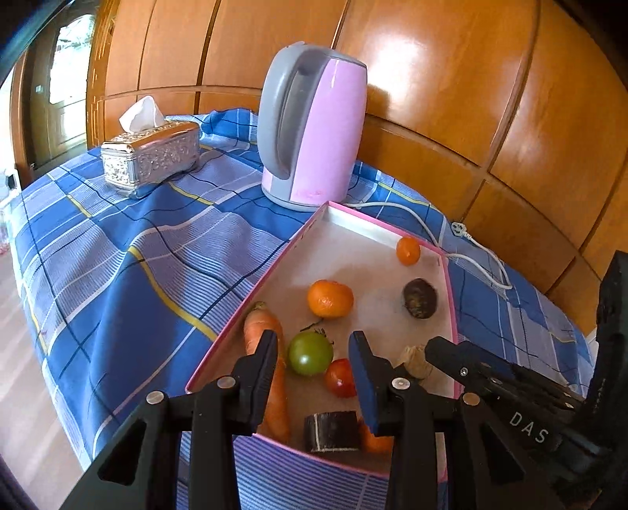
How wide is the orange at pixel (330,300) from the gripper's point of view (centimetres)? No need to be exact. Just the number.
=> 4
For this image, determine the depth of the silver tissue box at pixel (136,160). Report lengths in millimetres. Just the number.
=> 264
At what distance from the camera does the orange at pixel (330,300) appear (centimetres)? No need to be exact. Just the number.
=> 20
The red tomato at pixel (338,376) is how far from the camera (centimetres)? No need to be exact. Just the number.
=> 16
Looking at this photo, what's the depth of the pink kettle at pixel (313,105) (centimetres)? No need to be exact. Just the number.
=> 25
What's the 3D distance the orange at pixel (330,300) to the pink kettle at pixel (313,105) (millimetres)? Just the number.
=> 236
